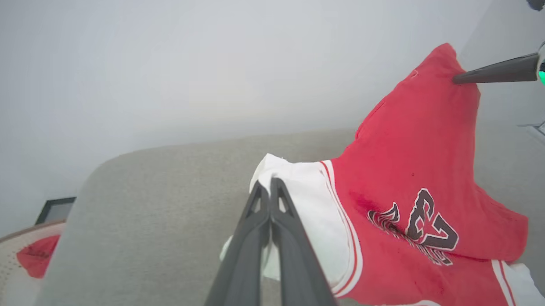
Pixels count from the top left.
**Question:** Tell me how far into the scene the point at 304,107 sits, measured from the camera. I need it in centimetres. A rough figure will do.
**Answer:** 66 centimetres from the camera.

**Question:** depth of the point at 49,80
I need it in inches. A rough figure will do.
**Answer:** Around 18 inches.

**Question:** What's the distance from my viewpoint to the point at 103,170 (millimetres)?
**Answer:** About 427 millimetres from the camera.

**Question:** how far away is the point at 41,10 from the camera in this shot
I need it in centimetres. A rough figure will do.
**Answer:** I'd say 37 centimetres.

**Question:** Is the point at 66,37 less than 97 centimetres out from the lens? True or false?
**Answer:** true

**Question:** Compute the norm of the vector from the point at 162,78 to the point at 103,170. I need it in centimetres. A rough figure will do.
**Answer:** It's about 24 centimetres.

